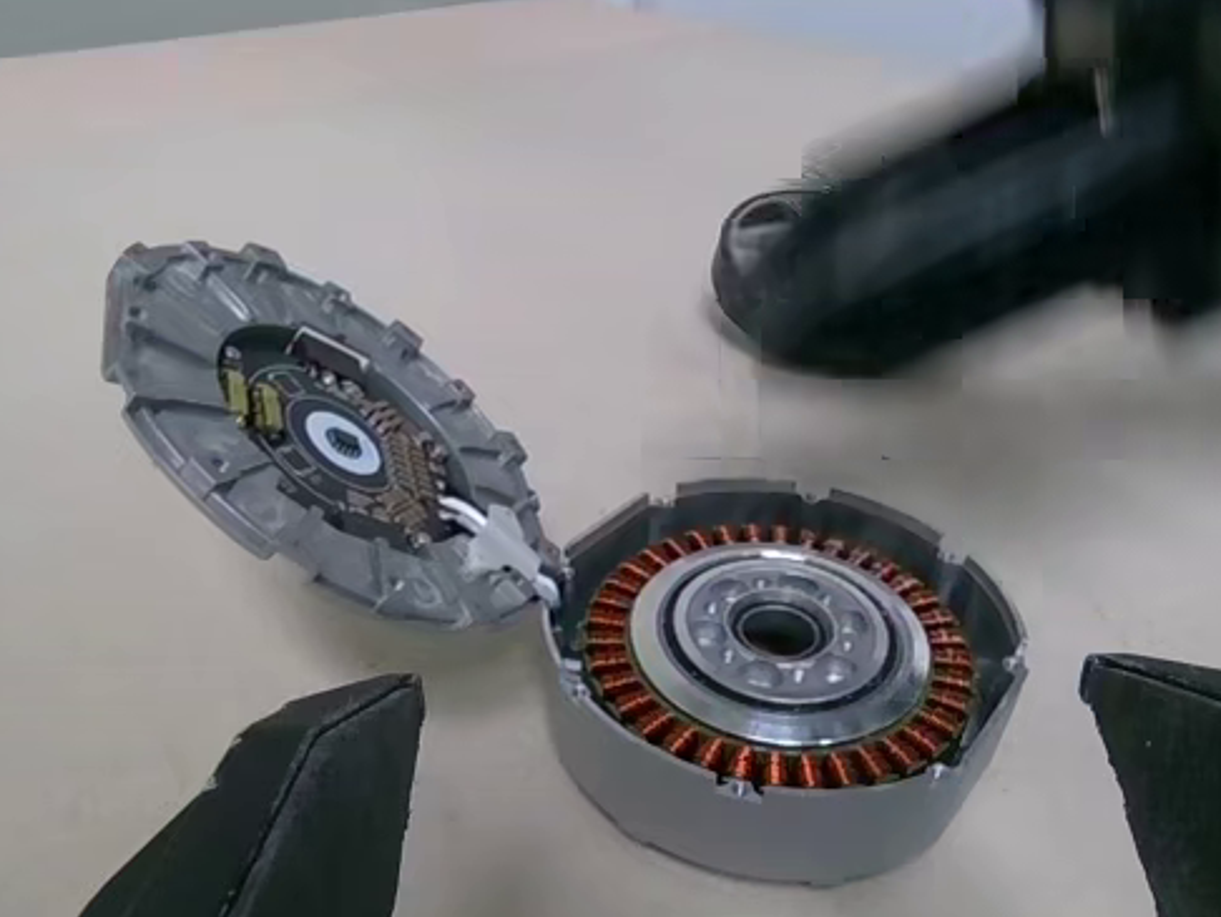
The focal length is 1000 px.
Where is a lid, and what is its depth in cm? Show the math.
Pixel: (292, 410)
Edges: (106, 309), (551, 569)
Apparent size = √((551 - 106)² + (569 - 309)²) = 515 px
Physical size ≈ 8.3 cm
Distance = focal length · physical size / apparent size = 1000 · 8.3 / 515 = 16.1 cm
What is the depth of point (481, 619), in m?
0.168
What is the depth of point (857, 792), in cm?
15.1
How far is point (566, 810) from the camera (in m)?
0.175
